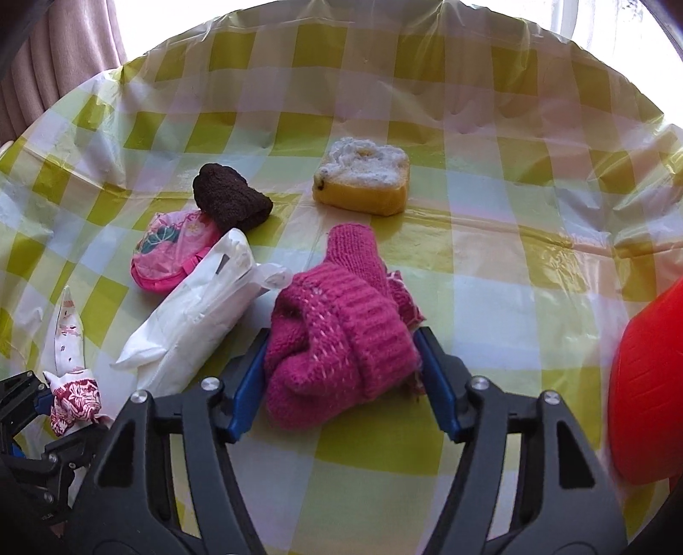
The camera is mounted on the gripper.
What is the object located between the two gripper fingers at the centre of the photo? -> A bunched-up magenta knitted item
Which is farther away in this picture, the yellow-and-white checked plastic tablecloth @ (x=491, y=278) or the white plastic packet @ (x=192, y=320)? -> the yellow-and-white checked plastic tablecloth
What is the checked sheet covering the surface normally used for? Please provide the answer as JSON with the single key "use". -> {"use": "covering and protecting a table"}
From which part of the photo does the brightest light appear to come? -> The top, behind the table
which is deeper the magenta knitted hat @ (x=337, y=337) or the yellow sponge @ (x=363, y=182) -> the yellow sponge
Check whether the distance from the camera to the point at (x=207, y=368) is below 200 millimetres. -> yes
